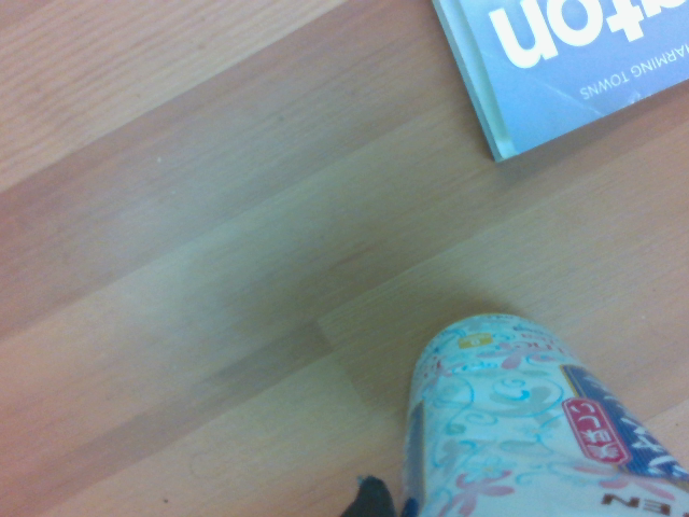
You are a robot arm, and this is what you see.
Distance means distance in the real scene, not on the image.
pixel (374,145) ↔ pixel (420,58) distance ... 0.032 metres.
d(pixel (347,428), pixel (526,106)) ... 0.124 metres.
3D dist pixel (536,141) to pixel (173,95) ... 0.118 metres.
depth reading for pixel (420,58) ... 0.217 metres.
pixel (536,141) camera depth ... 0.209 metres.
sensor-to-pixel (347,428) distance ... 0.229 metres.
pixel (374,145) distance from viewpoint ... 0.219 metres.
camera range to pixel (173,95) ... 0.215 metres.
